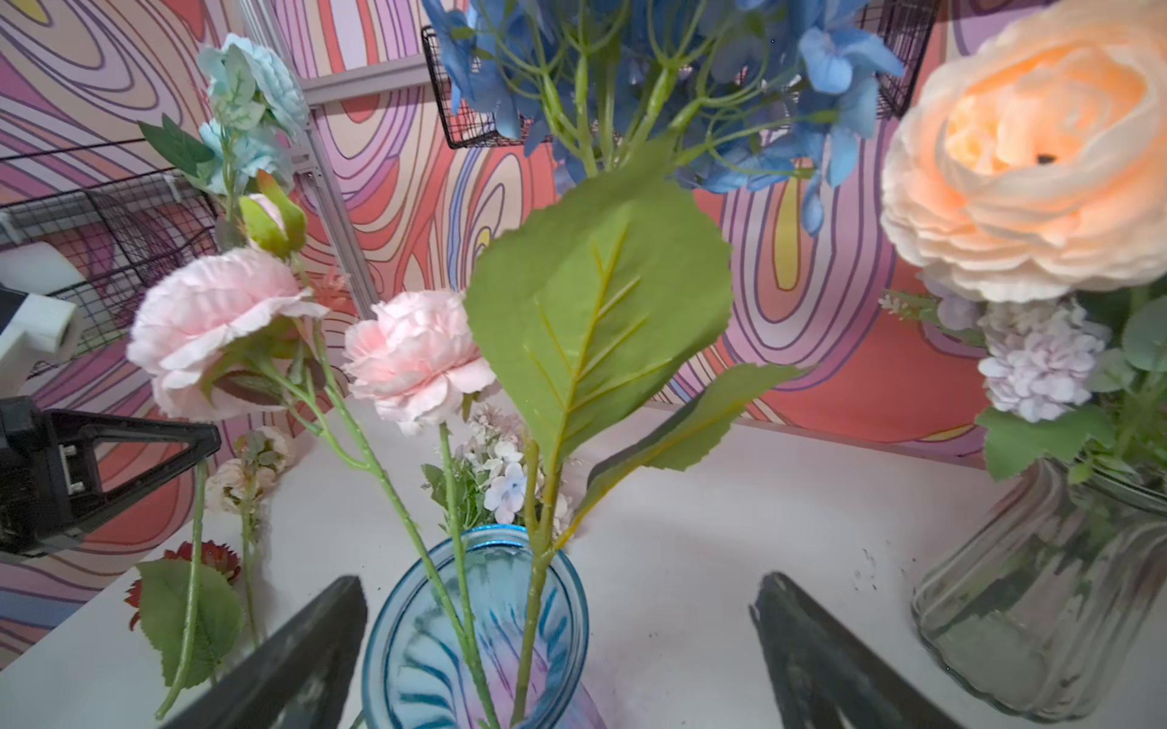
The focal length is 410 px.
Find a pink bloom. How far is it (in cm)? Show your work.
Location: (415, 355)
Edge pixels: (389, 301), (438, 422)
Span in the image = √((438 - 389)² + (422 - 301)²) = 131 px
Real span ≈ 5.6 cm
Depth = focal length × real span / span in the image = 410 × 5.6 / 131 = 17.5 cm
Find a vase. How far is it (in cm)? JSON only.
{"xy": [1031, 609], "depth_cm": 27.3}
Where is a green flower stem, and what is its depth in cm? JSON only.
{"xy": [192, 609], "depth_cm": 36.5}
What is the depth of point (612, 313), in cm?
15.2
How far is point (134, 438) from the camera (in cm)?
26.1
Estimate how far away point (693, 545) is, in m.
0.44
